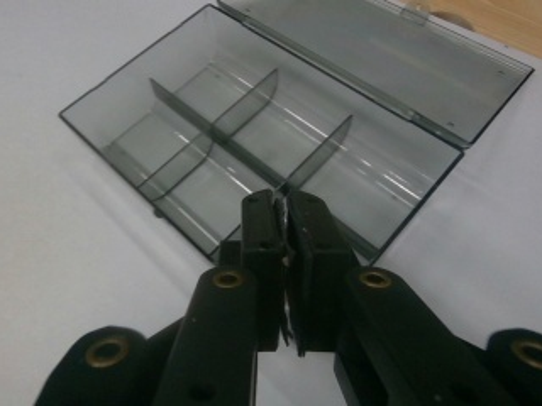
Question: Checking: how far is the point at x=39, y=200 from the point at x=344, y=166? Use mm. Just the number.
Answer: 196

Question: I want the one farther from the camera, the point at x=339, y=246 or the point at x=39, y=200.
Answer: point at x=39, y=200

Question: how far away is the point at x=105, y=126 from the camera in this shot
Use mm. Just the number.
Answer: 232

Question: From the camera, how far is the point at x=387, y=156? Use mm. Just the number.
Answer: 234

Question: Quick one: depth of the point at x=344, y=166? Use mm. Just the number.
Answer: 232

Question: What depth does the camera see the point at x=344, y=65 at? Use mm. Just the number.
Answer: 272

